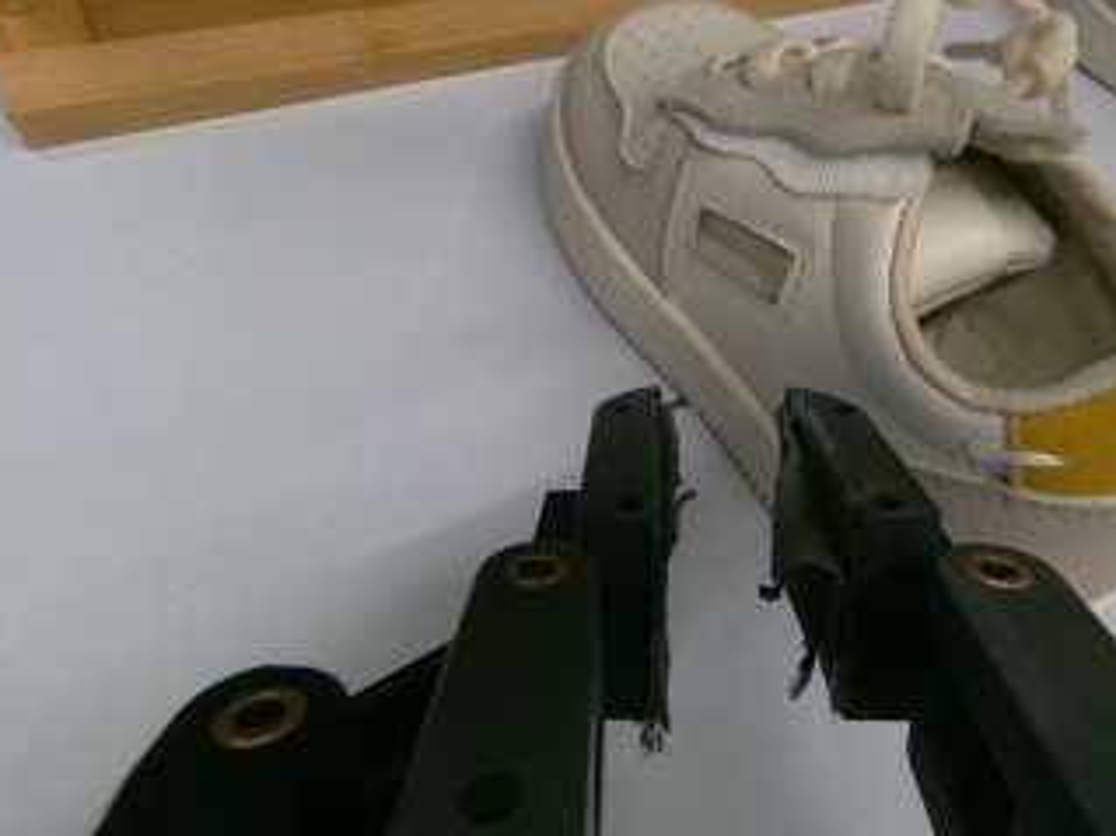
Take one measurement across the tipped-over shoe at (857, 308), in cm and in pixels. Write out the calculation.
True size ≈ 7.9 cm
Edges: (715, 429), (1075, 125)
Size in the image = √((1075 − 715)² + (429 − 125)²) = 471 px
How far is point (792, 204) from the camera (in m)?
0.121
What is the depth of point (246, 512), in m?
0.134
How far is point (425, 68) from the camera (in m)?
0.201
